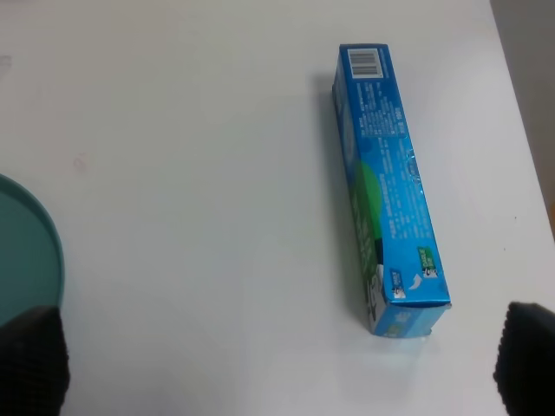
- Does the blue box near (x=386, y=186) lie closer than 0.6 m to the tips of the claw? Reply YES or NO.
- YES.
